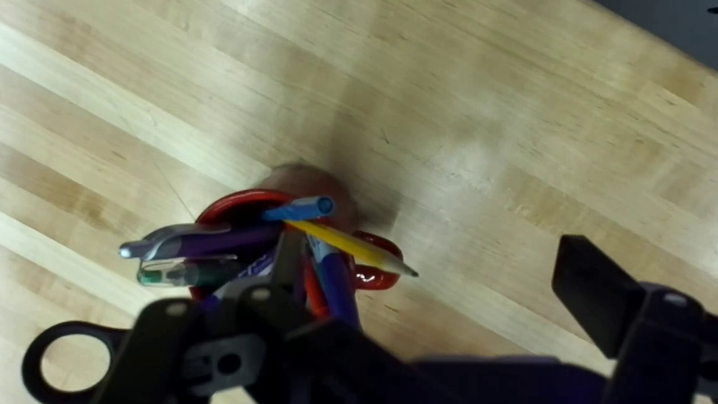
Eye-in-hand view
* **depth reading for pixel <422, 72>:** 277 mm.
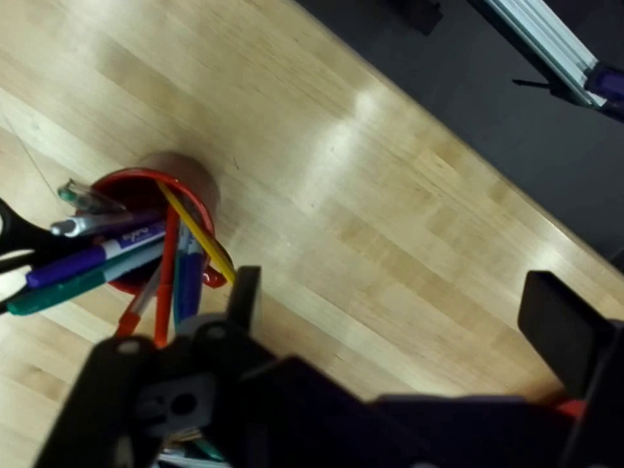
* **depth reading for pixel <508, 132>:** 1359 mm.
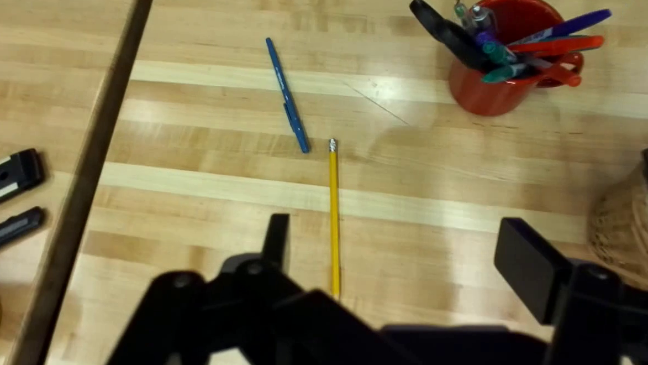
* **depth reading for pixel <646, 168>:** 268 mm.
